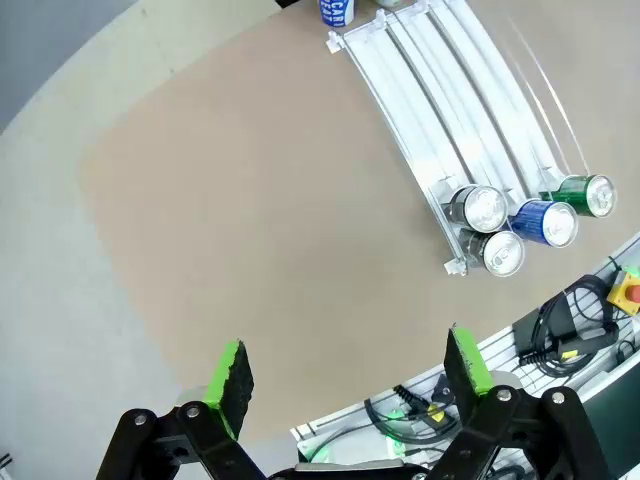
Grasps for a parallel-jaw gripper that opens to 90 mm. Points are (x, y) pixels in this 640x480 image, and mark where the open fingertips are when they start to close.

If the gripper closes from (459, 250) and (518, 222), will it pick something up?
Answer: Yes

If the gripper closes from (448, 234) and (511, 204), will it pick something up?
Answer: Yes

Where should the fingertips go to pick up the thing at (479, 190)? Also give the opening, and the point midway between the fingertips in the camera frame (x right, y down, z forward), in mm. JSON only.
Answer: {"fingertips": [[462, 255], [514, 223]], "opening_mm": 79, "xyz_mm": [202, -7, 400]}

